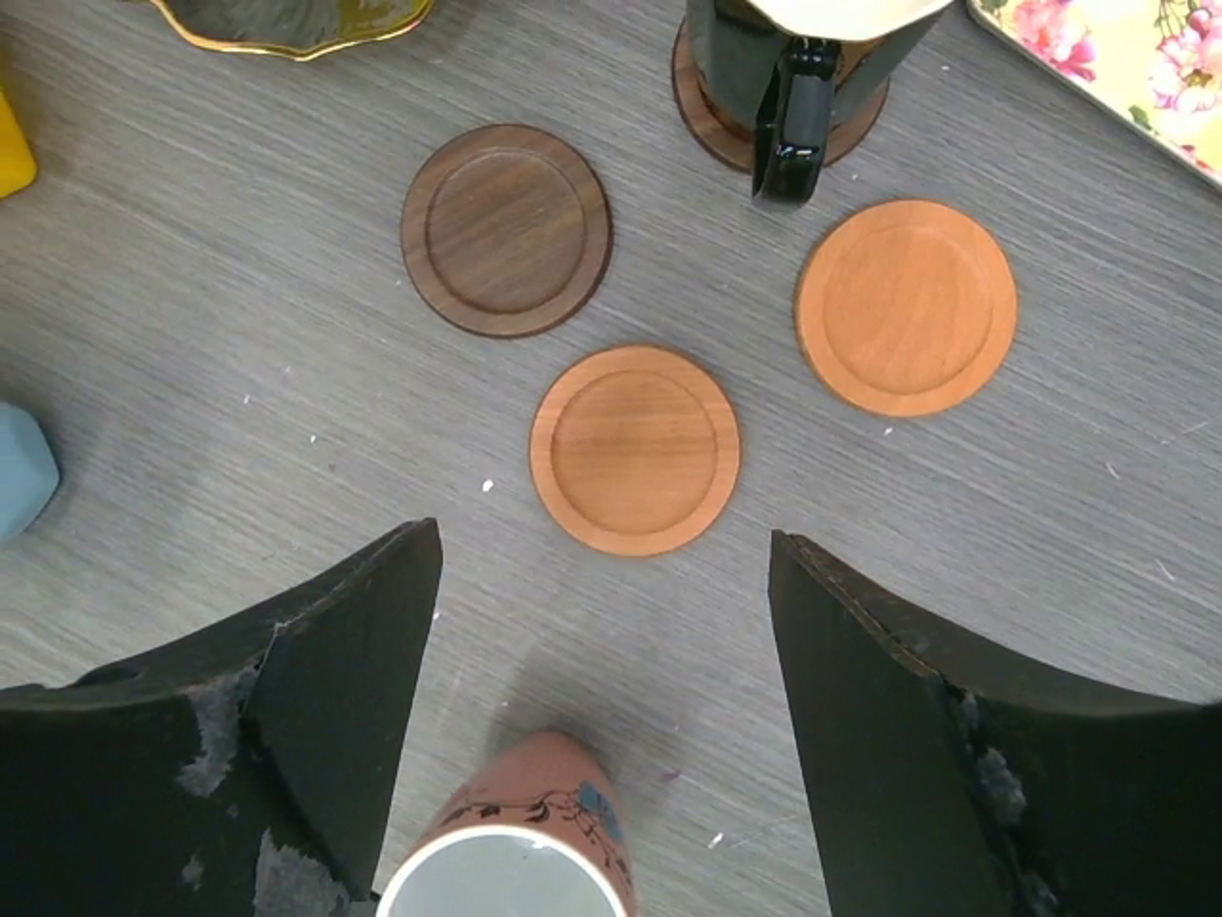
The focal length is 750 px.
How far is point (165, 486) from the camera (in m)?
0.332
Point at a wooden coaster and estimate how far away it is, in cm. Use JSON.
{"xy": [506, 214], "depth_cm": 31.4}
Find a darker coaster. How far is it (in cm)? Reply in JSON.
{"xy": [711, 125], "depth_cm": 30.7}
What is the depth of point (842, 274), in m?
0.308
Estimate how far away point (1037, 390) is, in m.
0.312
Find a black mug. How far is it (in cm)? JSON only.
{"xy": [783, 86], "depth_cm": 20.9}
